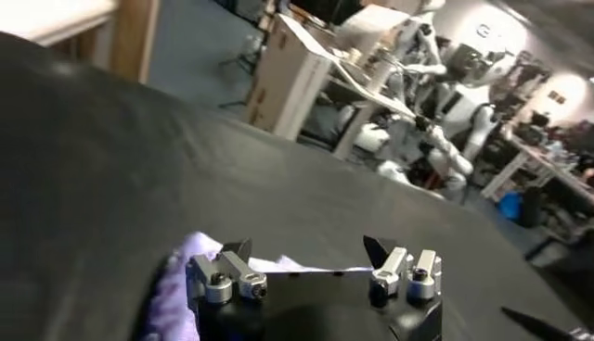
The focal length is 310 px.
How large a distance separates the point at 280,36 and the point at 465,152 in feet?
4.366

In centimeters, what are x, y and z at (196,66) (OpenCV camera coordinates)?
(-96.8, -100.9, 292.2)

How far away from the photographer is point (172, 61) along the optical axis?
9.050 feet

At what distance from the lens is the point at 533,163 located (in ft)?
11.447

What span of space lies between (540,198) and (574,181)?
1.246ft

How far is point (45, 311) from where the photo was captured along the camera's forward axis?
0.240m

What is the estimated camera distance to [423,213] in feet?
2.308

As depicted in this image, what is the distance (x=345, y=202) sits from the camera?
584 millimetres

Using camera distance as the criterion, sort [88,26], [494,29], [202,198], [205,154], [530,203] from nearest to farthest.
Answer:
[202,198]
[205,154]
[88,26]
[530,203]
[494,29]

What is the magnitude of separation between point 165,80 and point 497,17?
7182mm

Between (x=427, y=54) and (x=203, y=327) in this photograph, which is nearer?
(x=203, y=327)

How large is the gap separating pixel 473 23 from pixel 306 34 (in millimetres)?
6978

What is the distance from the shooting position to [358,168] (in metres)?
0.734

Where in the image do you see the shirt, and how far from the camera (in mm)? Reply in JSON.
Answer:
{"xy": [174, 298], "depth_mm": 262}

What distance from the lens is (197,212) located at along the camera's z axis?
395 millimetres

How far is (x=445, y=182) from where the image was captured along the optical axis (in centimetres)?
219.6

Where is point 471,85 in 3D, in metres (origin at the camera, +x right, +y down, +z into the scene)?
(1.124, -0.552, 1.955)

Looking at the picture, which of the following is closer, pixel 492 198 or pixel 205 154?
pixel 205 154
